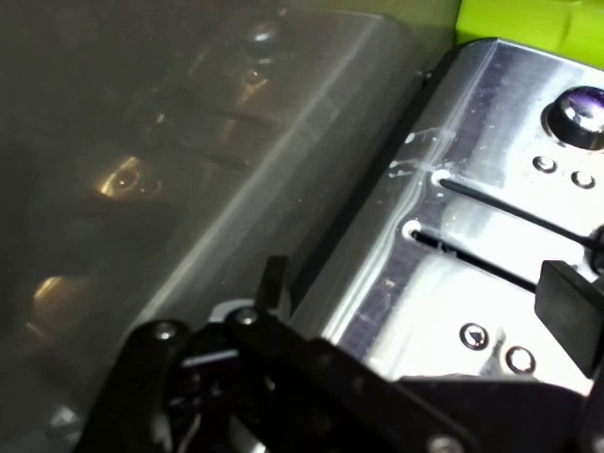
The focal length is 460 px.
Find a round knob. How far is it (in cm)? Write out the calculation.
Location: (586, 117)
Endpoints: (574, 146), (596, 88)
Apparent size = sqrt((596 - 574)**2 + (146 - 88)**2) = 62 px
Physical size ~ 3.3 cm
Depth = focal length * physical size / apparent size = 460 * 3.3 / 62 = 24.5 cm
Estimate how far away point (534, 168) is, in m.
0.236
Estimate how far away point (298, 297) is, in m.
0.209
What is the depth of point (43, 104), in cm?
9.5
